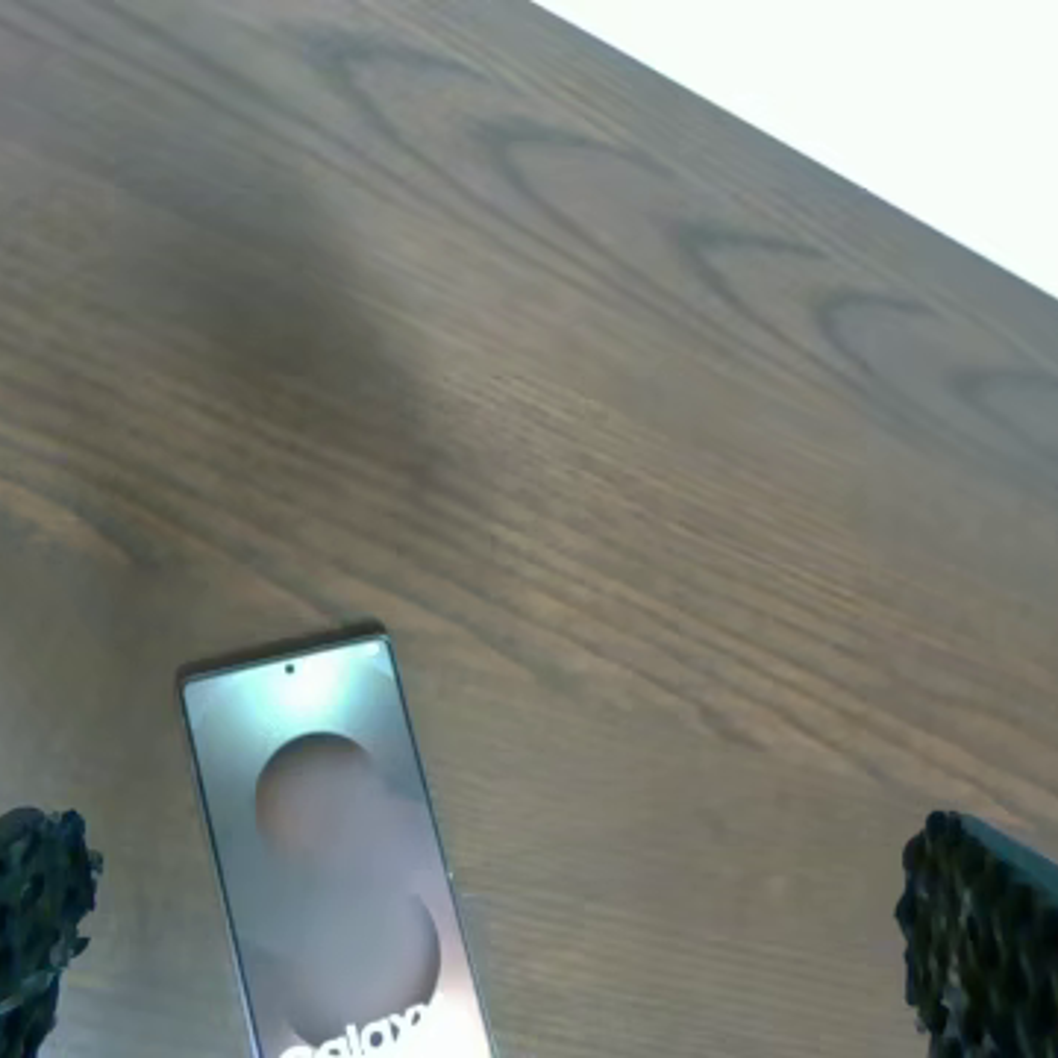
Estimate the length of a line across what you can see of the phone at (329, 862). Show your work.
Actual size ≈ 7.4 cm
Edge pixels: (223, 886), (438, 839)
Apparent size = √((438 - 223)² + (886 - 839)²) = 220 px
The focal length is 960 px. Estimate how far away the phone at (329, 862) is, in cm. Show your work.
Depth = focal length · actual size / apparent size = 960 · 7.4 / 220 = 32.3 cm
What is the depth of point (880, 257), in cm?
55.9
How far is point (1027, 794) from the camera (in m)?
0.483
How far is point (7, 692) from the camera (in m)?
0.302
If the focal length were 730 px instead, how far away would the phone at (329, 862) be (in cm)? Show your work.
Depth = focal length · actual size / apparent size = 730 · 7.4 / 220 = 24.6 cm
